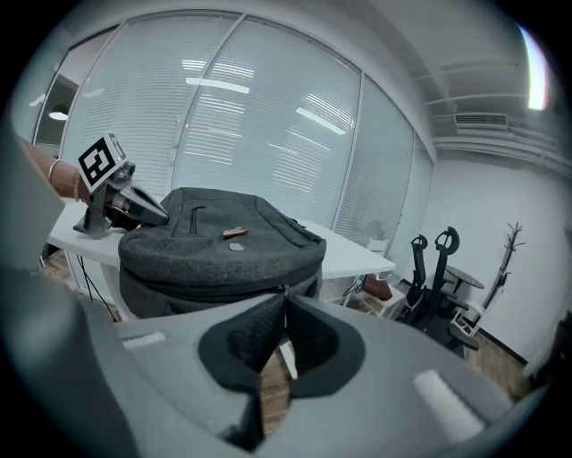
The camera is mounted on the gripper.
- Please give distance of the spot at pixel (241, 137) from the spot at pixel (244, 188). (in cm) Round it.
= 29
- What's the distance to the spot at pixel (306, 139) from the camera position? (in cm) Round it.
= 77
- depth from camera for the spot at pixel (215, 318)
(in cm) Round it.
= 6
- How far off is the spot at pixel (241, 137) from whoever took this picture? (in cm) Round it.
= 64
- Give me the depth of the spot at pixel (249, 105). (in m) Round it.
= 0.59
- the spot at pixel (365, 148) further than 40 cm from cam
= yes
